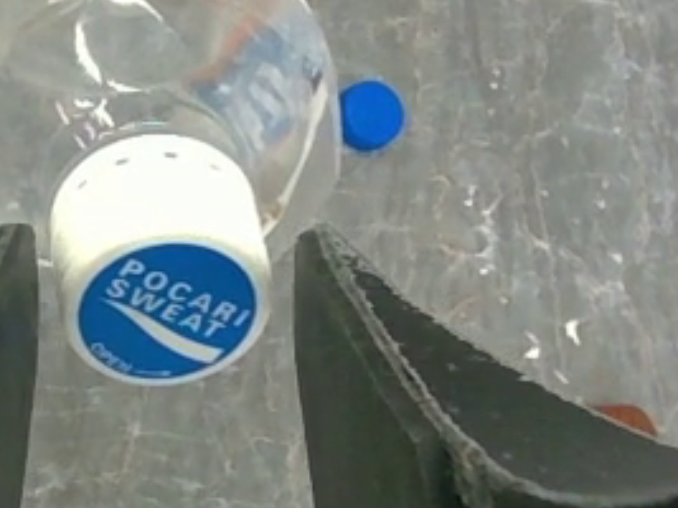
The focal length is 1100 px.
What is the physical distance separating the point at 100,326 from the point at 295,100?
53 millimetres

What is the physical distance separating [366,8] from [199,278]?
37.9cm

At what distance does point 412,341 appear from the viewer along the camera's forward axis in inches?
4.08

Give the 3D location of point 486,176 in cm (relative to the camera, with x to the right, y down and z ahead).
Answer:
(6.6, -3.7, 51.9)

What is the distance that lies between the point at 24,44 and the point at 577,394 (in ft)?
1.324

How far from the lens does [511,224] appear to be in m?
0.521

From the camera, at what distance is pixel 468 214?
0.511 meters

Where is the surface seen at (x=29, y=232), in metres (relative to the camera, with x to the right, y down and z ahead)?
(-0.039, -0.003, 0.135)

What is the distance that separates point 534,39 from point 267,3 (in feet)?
1.289

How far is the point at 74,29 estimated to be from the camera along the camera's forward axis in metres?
0.160

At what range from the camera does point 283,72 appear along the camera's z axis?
0.572ft

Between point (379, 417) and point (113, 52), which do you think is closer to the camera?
point (379, 417)

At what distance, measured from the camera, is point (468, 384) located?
0.095 m

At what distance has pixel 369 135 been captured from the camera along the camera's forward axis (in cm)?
47.9

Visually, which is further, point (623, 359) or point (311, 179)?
point (623, 359)

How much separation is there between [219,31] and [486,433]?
100 millimetres

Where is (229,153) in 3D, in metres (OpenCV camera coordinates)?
(-0.017, -0.015, 0.163)

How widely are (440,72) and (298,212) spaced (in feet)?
1.116

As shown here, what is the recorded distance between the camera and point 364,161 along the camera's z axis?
0.490m

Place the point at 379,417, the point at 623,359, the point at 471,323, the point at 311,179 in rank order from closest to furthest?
1. the point at 379,417
2. the point at 311,179
3. the point at 471,323
4. the point at 623,359

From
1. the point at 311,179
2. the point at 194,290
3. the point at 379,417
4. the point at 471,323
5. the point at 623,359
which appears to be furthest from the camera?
the point at 623,359

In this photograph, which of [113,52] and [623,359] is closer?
[113,52]

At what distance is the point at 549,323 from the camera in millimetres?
522
